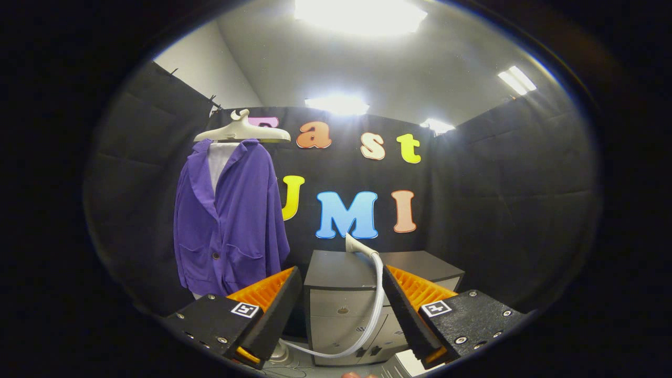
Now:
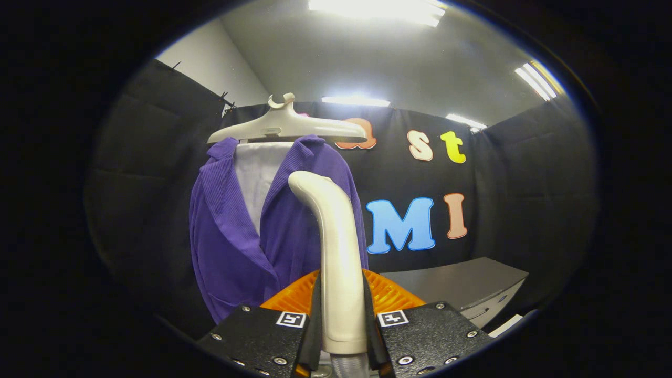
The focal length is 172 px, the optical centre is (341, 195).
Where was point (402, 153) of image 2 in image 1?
[354, 152]
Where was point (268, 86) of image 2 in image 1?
[257, 89]
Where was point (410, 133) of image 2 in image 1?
[365, 135]
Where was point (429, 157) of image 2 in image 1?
[380, 157]
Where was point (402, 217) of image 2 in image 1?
[347, 208]
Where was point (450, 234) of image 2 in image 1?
[397, 228]
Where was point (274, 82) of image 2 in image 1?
[263, 85]
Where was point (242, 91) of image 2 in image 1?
[232, 94]
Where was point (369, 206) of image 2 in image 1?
[319, 196]
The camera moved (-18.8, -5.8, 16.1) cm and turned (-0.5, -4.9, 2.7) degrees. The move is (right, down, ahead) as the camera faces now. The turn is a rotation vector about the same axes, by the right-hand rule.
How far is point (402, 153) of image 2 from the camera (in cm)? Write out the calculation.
Match in image 1: (354, 152)
Lens distortion: too large to triangulate
Estimated depth ~ 93.4 cm
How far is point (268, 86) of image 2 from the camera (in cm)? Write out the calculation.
Match in image 1: (257, 89)
Lens distortion: too large to triangulate
Estimated depth ~ 220.5 cm
